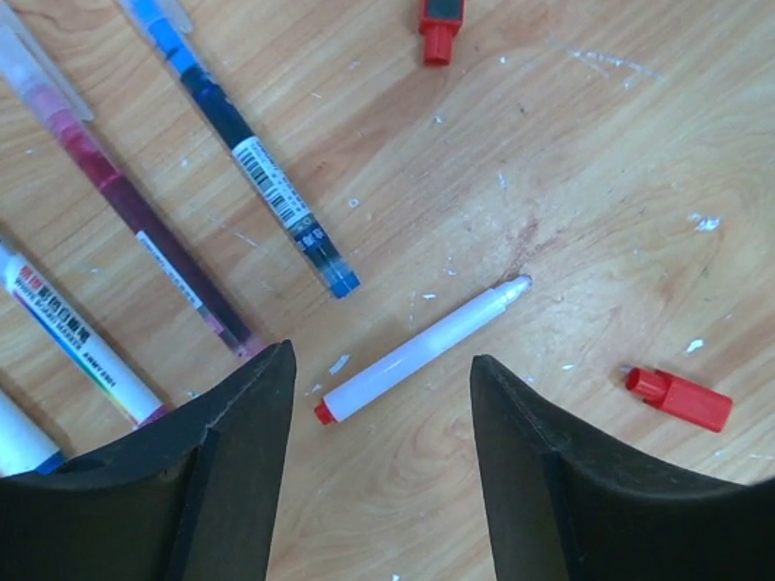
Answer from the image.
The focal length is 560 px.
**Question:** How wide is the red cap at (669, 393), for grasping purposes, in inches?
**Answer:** 0.5 inches

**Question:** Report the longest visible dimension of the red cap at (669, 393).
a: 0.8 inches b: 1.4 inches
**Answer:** b

